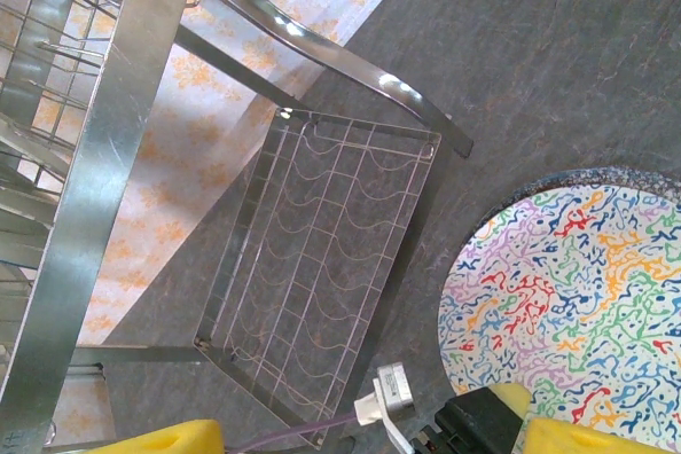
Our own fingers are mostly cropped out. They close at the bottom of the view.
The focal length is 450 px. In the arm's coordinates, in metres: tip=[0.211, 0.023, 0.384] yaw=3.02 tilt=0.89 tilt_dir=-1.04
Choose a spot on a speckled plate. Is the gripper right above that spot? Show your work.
Speckled plate: at (589, 297)
Going straight down, the gripper lands at: (631, 384)
Gap right in the picture: about -0.024 m
Gap up in the picture: about 0.077 m
Picture right, in the arm's axes = (cos(yaw), sin(yaw)) = (cos(3.02), sin(3.02)) = (-0.993, 0.121)
Picture up, in the arm's axes = (-sin(yaw), cos(yaw)) = (-0.121, -0.993)
Move = gap right * picture right + gap up * picture up = -0.024 * (-0.993, 0.121) + 0.077 * (-0.121, -0.993) = (0.015, -0.079) m
Target = tip + move = (0.211, 0.023) + (0.015, -0.079) = (0.226, -0.056) m
Distance to move = sqrt(0.015^2 + (-0.079)^2) = 0.080 m
Lined up (within 0.02 m)? 0.080 >= 0.02, so no
